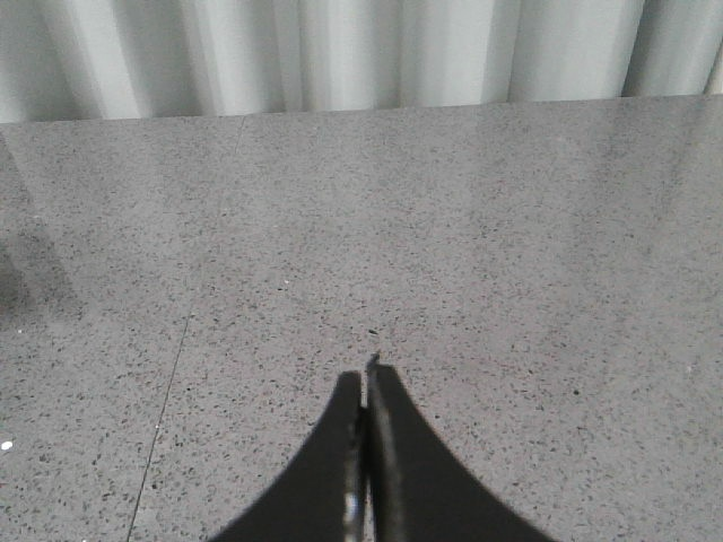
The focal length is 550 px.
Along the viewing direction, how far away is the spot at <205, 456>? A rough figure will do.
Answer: 296 mm
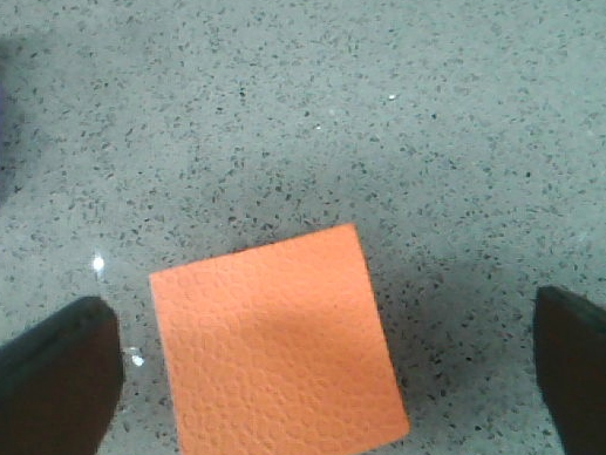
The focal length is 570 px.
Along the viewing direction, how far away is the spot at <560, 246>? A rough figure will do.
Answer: 226 mm
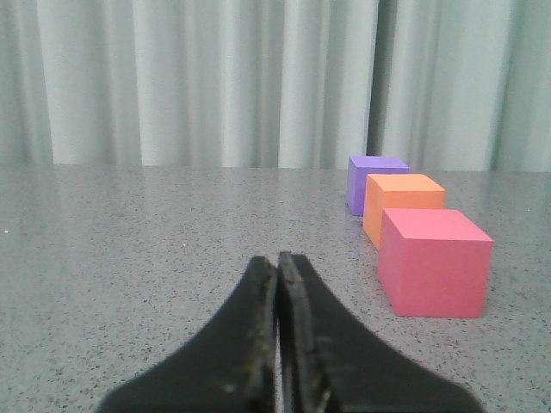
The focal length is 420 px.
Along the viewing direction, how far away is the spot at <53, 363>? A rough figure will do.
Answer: 251 mm
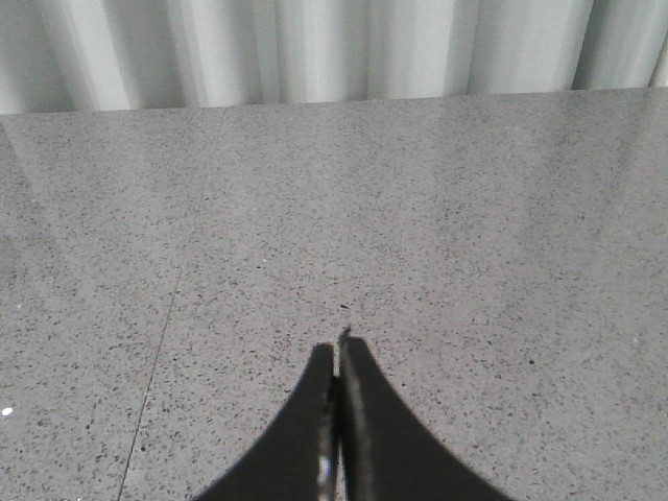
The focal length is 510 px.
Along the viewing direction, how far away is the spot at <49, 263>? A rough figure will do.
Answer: 411 mm
